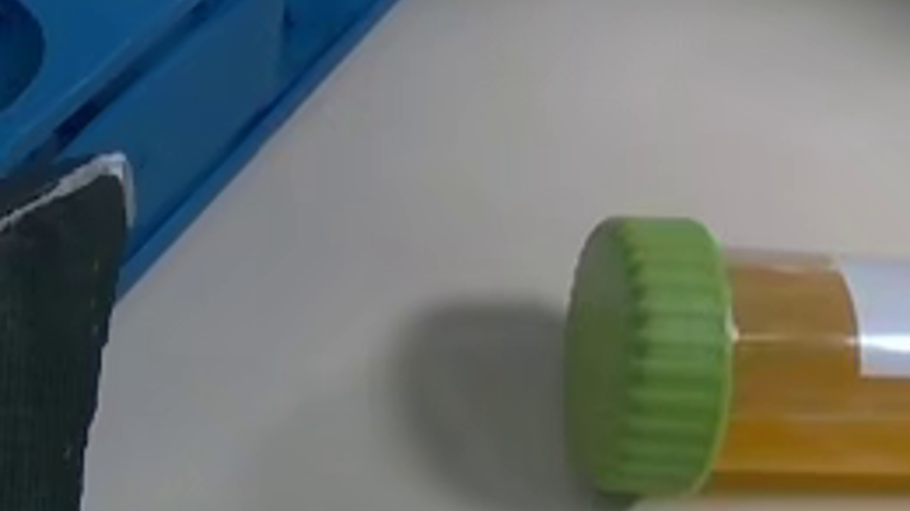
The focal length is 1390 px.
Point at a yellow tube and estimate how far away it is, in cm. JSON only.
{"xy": [904, 365], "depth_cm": 17.6}
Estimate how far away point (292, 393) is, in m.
0.180
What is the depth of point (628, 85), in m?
0.237
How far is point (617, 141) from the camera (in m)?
0.226
